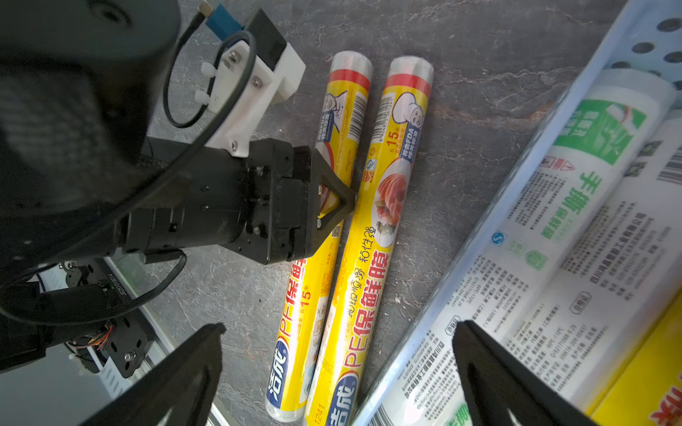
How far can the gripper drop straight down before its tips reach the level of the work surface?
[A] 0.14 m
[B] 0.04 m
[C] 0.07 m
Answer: A
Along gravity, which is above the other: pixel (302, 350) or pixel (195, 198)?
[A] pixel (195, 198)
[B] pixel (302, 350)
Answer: A
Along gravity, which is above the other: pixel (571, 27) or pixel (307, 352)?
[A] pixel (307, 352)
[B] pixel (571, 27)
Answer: A
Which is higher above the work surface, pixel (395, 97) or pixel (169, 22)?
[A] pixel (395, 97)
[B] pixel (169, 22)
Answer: B
